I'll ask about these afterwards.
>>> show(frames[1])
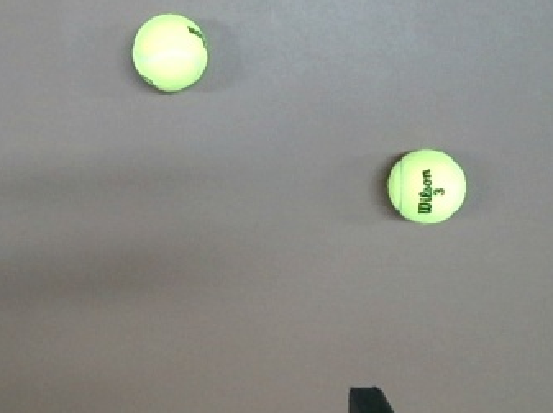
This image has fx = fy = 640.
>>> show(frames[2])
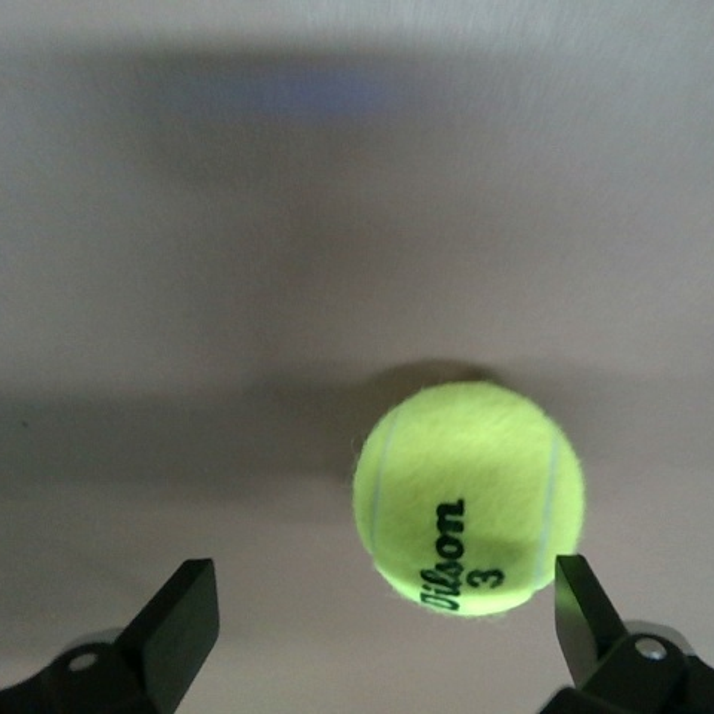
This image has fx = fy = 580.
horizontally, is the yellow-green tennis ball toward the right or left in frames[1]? left
